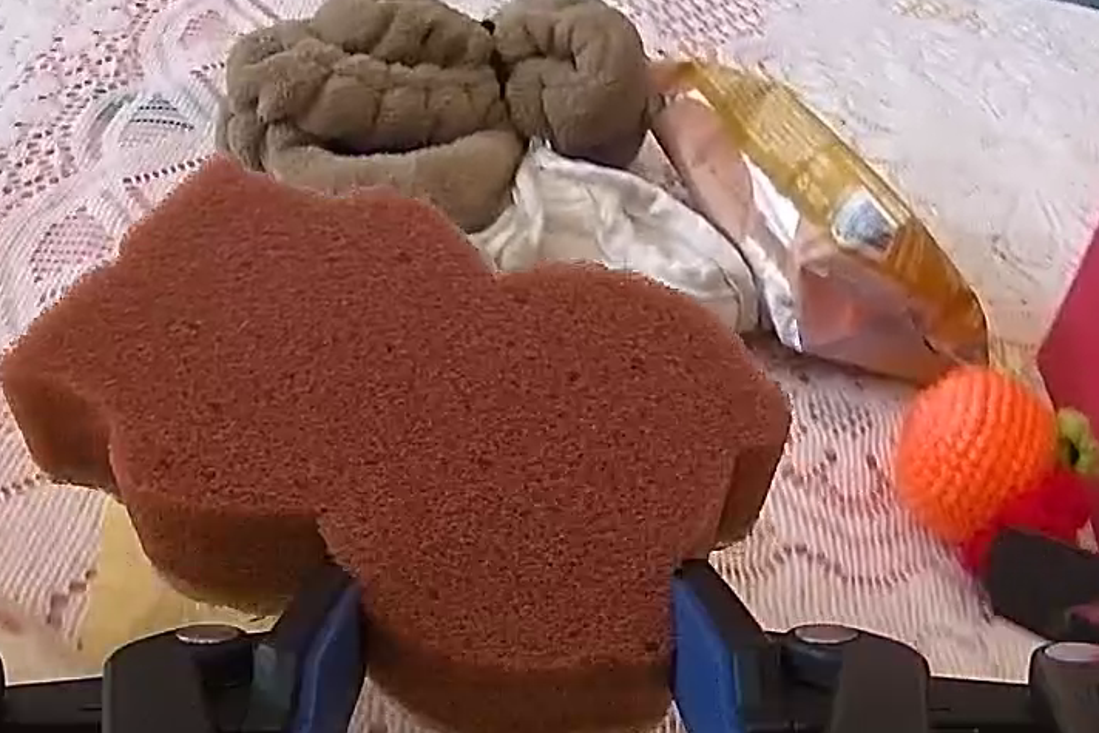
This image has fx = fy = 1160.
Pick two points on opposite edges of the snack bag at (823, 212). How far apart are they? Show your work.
Real size ≈ 4.1 cm
Opposite edges: (750, 265), (877, 174)
Size in the image = √((877 - 750)² + (265 - 174)²) = 156 px
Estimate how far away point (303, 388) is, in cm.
15.4
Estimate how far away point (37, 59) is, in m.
0.386
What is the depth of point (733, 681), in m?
0.105
